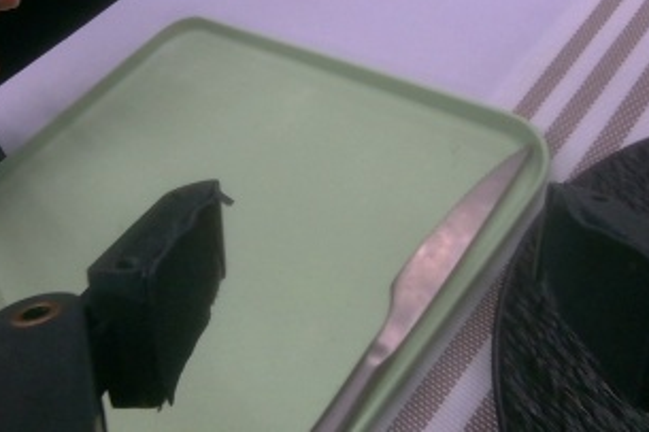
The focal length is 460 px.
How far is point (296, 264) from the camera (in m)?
0.240
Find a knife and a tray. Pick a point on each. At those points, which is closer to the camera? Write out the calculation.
Knife: at (426, 269), depth: about 20.8 cm
Tray: at (345, 152), depth: about 27.5 cm
Comparison: 20.8 < 27.5
Closer to the camera: knife
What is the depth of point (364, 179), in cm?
25.7
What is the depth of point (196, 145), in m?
0.326
